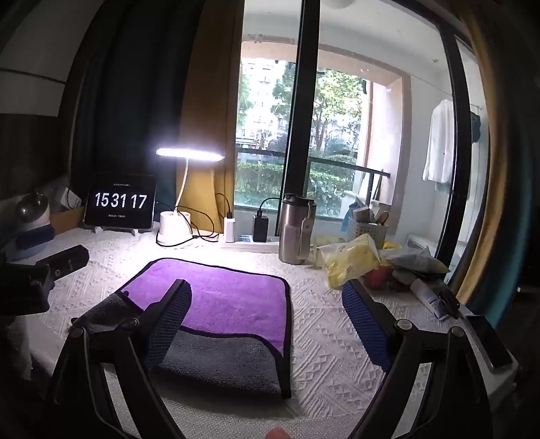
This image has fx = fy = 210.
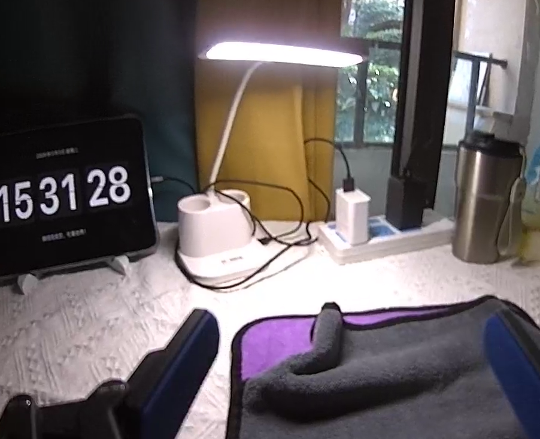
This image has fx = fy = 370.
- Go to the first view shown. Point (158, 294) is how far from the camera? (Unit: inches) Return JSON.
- {"result_in": 12.2}
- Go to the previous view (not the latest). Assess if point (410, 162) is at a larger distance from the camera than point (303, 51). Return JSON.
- {"result": true}
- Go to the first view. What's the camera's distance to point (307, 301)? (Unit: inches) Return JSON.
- {"result_in": 14.3}
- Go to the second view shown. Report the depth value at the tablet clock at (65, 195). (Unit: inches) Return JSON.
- {"result_in": 16.2}
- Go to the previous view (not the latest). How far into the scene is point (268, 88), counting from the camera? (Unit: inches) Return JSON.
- {"result_in": 59.6}
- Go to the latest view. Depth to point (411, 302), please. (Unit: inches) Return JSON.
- {"result_in": 14.2}
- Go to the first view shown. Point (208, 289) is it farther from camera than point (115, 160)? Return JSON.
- {"result": false}
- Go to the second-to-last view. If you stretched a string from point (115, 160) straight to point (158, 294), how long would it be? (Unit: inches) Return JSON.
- {"result_in": 21.2}
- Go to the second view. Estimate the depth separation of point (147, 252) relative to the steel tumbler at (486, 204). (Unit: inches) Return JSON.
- {"result_in": 2.5}
